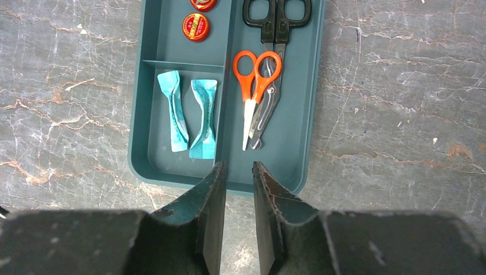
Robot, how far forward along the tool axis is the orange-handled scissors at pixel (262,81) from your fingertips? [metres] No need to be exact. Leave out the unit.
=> 0.10
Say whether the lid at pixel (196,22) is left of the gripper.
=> yep
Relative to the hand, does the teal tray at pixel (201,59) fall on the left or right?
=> left
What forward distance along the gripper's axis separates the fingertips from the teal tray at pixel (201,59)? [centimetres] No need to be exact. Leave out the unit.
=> 13
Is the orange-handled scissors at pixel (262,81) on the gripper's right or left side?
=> right
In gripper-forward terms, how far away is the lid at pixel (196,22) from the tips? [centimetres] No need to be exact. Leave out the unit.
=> 15
